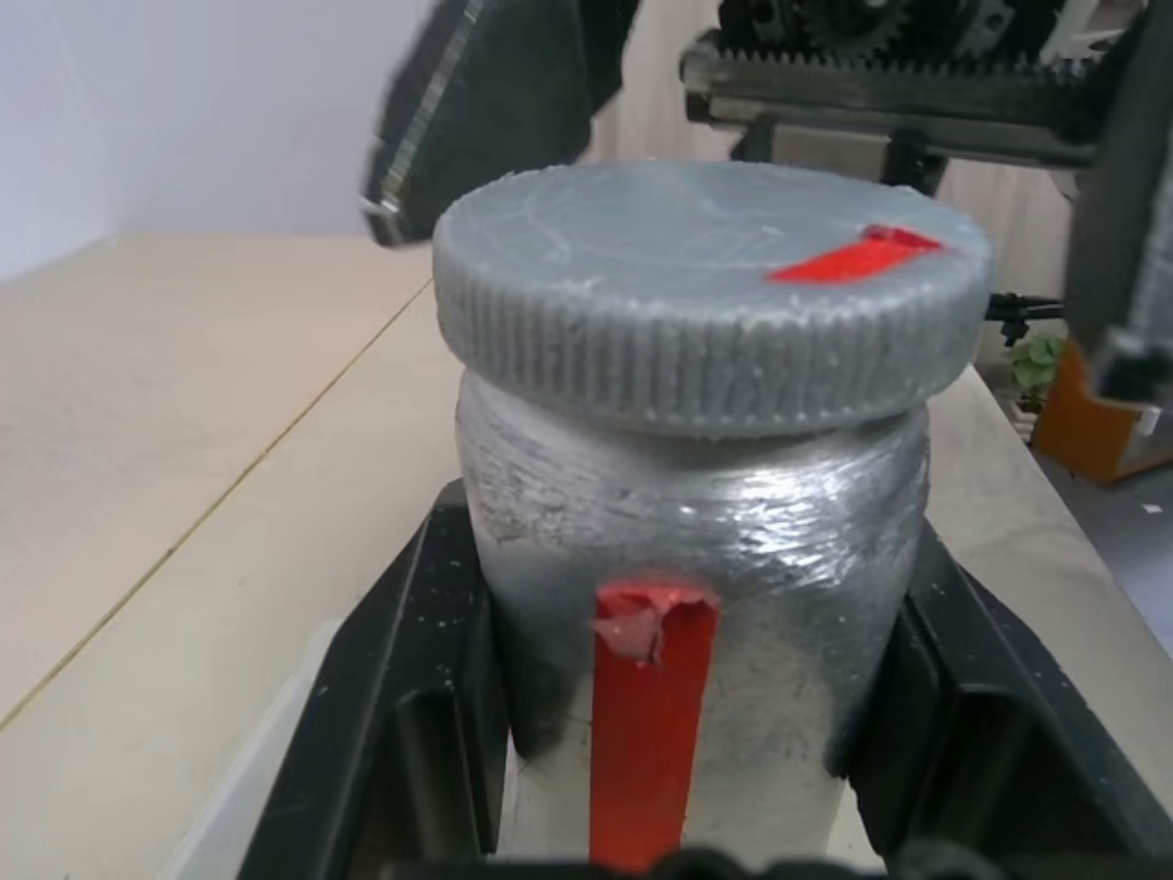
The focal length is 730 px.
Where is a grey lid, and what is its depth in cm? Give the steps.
Location: (609, 279)
Edges: (437, 293), (985, 305)
Apparent span = √((985 - 437)² + (305 - 293)²) = 548 px
Actual span ≈ 4.3 cm
Distance from the camera = focal length · actual span / apparent span = 730 · 4.3 / 548 = 5.7 cm
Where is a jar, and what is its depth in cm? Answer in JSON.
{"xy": [759, 494], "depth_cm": 5.4}
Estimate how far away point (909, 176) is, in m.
0.099
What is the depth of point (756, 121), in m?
0.105
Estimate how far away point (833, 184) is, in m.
0.072
